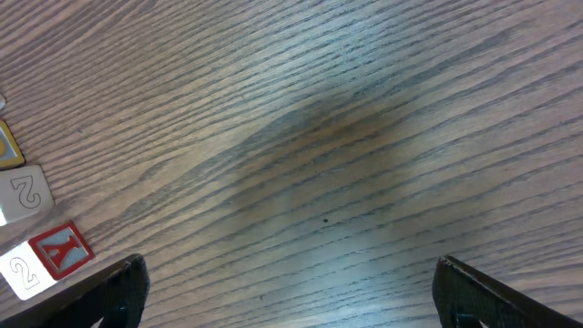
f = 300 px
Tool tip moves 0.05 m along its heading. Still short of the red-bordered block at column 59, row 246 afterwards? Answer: Yes.
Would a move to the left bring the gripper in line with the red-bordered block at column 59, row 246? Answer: Yes.
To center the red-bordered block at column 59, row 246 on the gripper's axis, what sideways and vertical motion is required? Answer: Left: 0.142 m, down: 0.051 m.
